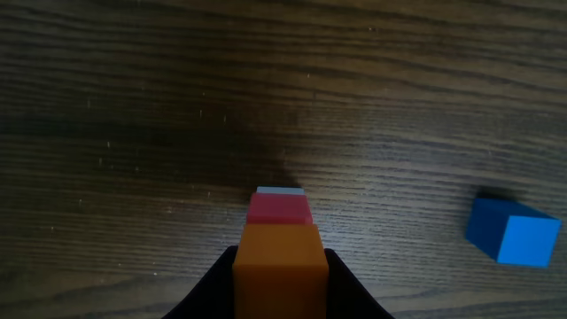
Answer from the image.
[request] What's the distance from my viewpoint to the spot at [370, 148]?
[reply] Around 15.8 cm.
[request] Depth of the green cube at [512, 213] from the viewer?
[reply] Not in this picture.
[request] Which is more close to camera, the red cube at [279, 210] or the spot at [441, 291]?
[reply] The red cube at [279, 210].
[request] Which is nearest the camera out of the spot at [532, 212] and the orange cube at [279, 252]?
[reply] The orange cube at [279, 252].
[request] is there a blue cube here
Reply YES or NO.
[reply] YES.
